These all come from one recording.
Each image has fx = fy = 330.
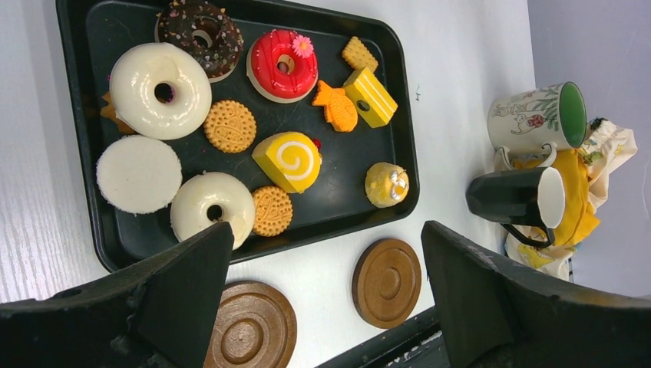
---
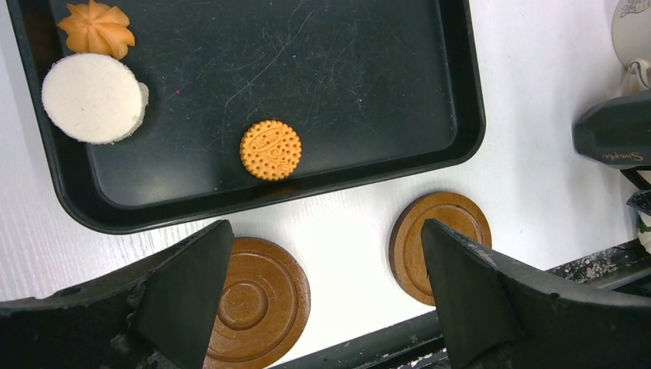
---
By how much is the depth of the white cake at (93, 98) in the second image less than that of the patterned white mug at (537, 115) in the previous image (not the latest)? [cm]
28.7 centimetres

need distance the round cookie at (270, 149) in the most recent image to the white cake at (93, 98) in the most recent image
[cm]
12.0 centimetres

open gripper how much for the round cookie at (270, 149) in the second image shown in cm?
4.8 centimetres

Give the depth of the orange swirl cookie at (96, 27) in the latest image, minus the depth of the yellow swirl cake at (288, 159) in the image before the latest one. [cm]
-8.3 centimetres

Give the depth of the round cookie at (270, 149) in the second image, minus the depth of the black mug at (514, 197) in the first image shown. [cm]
-18.8 centimetres

